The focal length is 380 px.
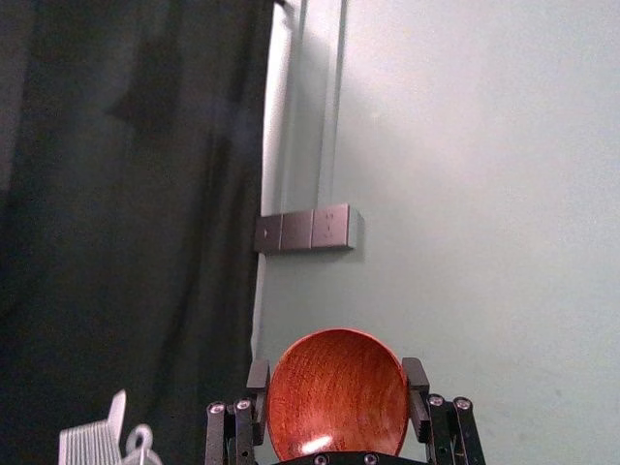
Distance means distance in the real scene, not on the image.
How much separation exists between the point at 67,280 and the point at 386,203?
0.626 m

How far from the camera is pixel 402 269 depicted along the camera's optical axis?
0.710 meters

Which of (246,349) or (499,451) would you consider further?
(246,349)

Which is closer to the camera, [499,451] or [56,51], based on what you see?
[499,451]

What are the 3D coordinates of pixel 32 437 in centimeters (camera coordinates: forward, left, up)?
(66.0, 48.3, -35.6)

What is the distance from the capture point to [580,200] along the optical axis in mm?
569

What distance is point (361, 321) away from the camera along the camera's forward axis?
0.735 metres

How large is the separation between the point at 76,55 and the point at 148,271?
0.446 m

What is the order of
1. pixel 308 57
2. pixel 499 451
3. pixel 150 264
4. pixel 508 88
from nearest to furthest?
pixel 499 451
pixel 508 88
pixel 150 264
pixel 308 57

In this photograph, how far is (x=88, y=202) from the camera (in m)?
0.738

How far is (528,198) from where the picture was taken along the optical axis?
0.611 m

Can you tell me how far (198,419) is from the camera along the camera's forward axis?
80.2 centimetres

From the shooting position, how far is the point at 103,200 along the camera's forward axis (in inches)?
29.69

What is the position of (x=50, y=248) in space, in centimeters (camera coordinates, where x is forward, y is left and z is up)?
(69.6, 47.6, -2.8)

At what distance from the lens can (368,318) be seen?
728mm

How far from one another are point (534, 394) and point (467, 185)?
346 mm

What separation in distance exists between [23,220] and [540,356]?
88.0 centimetres

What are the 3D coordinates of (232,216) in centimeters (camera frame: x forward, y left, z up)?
(90.8, 18.2, 4.0)

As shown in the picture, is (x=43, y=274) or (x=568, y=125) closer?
(x=568, y=125)

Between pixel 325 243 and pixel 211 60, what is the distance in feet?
1.790

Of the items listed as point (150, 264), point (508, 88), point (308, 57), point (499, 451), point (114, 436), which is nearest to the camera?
point (114, 436)

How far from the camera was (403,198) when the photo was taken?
741 mm

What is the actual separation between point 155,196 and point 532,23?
0.794 meters
